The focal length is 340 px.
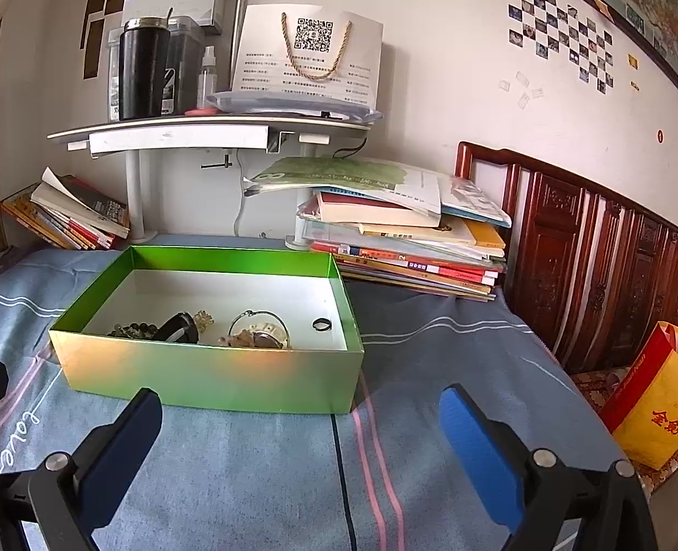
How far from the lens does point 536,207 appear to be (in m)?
0.719

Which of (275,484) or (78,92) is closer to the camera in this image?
(275,484)

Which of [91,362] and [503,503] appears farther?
[91,362]

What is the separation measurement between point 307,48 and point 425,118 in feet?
0.994

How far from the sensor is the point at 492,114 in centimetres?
65.1

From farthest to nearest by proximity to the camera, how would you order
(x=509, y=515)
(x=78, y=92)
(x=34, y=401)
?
1. (x=78, y=92)
2. (x=34, y=401)
3. (x=509, y=515)

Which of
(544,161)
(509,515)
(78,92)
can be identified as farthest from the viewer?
(544,161)

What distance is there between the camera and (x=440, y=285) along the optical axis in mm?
510

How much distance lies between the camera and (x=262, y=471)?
0.218m

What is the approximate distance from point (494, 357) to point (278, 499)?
31.1cm

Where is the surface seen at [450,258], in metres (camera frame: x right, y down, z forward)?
(0.165, -0.026, 0.478)

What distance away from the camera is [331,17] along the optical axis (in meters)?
0.427

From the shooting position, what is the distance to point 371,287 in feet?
1.621

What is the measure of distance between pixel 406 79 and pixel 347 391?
0.624 m

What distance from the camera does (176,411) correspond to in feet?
0.831

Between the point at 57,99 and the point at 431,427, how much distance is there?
949 mm

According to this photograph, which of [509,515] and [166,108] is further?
[166,108]

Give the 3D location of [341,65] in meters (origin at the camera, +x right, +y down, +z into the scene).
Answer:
(0.014, -0.347, 0.478)

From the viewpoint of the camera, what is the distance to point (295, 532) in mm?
175

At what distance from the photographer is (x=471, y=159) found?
26.24 inches

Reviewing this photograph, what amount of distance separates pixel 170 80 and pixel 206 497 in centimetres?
55.5

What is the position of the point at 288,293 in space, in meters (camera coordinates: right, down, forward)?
(-0.066, 0.024, 0.440)
